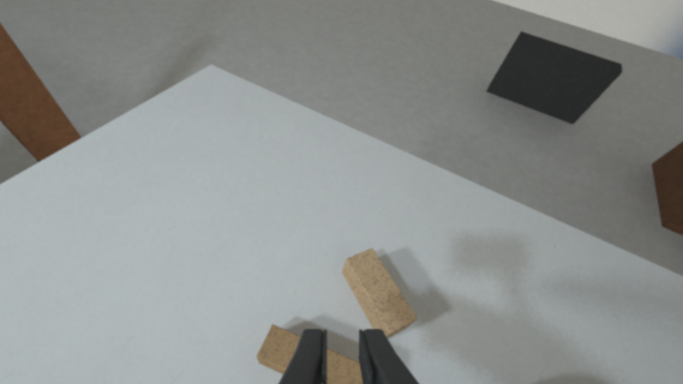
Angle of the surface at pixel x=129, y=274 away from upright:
90°
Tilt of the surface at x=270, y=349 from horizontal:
0°
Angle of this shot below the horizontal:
49°
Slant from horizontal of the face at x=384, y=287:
0°
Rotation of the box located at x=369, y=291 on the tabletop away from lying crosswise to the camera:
62°
